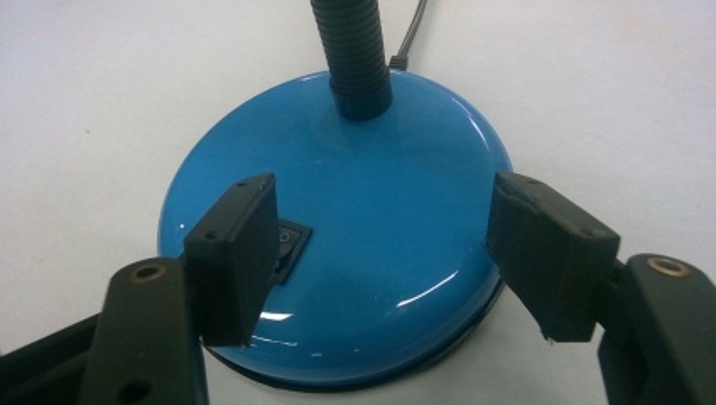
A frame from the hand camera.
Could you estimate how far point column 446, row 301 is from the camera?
0.108 metres

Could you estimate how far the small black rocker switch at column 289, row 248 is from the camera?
0.118 metres

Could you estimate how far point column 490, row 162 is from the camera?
0.128 metres

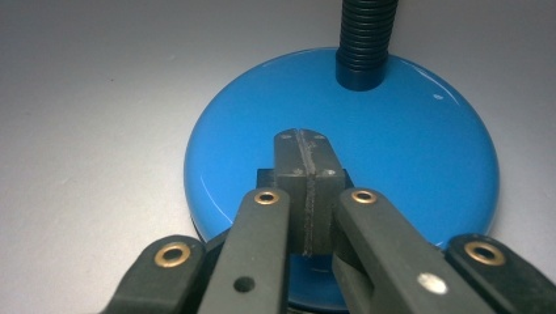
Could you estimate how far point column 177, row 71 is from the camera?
0.202 metres

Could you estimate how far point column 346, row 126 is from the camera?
0.124 metres

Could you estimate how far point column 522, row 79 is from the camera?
0.164 metres

